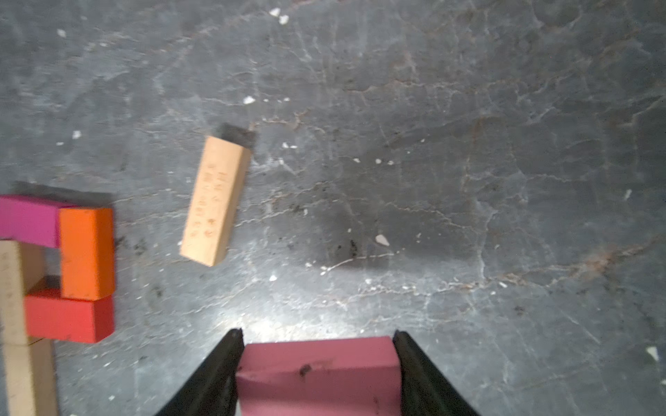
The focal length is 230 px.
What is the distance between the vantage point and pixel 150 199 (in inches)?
6.54

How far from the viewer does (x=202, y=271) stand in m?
0.164

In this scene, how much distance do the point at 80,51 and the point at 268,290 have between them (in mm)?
207

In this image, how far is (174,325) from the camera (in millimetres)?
170

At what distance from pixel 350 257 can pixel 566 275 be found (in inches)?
4.92

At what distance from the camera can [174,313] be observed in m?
0.170

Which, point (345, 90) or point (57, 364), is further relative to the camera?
point (57, 364)

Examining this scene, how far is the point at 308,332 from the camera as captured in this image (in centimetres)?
15.7

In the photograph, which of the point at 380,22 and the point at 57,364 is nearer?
the point at 380,22

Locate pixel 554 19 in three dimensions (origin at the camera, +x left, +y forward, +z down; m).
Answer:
(-0.128, 0.128, -0.097)

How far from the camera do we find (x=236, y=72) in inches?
5.99

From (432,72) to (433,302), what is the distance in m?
0.130

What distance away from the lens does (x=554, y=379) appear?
0.459ft

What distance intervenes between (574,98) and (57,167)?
0.342 m

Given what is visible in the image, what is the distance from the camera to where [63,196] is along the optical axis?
176mm

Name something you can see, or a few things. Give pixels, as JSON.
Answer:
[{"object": "light pink block", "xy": [319, 375]}]

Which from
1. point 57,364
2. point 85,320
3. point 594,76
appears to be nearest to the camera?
point 594,76

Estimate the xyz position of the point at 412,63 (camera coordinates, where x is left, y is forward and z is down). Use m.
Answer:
(-0.055, 0.138, -0.080)
